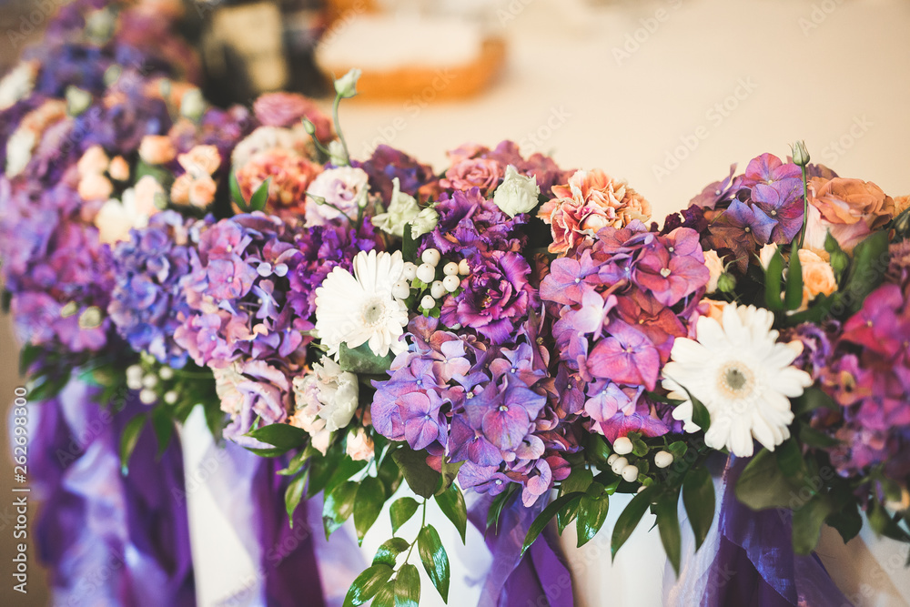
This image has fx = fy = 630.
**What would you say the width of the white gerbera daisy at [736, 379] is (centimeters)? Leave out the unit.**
9.0

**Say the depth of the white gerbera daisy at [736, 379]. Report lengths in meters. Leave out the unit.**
0.400

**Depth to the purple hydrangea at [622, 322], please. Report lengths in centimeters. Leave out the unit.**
41.2

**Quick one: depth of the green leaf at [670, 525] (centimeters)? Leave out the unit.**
40.8

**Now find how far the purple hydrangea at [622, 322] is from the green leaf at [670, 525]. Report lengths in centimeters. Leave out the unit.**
13.5

